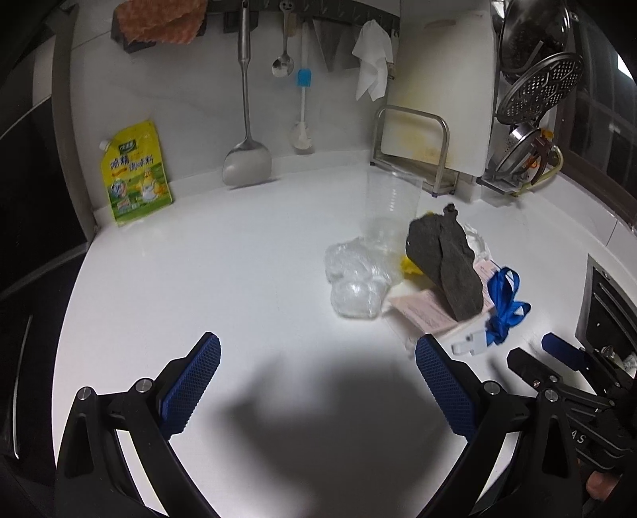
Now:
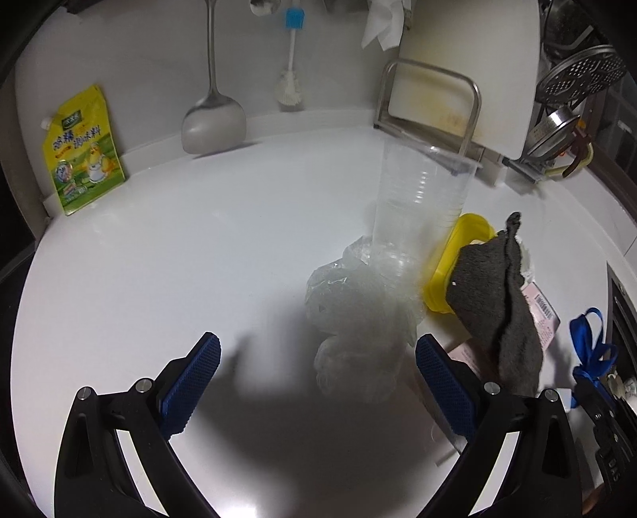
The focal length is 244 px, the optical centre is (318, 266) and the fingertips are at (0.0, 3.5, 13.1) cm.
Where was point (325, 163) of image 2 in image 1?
[332, 194]
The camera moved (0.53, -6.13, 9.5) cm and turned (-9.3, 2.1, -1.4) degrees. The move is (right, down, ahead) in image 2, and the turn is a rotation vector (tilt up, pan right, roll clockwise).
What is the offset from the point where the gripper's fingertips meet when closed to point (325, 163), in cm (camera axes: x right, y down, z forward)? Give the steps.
Match in image 1: (332, 194)
Lens distortion: too large to triangulate
Depth ≈ 30.8 cm
Right of the camera ≈ 0.9 cm
Down from the camera ≈ -13.8 cm
From the fingertips = (right, down, depth) - fingertips = (0.9, -13.8, 30.8) - (0.0, 3.5, 13.1) = (0.9, -17.3, 17.7) cm
Would the fingertips close on that exact spot? no
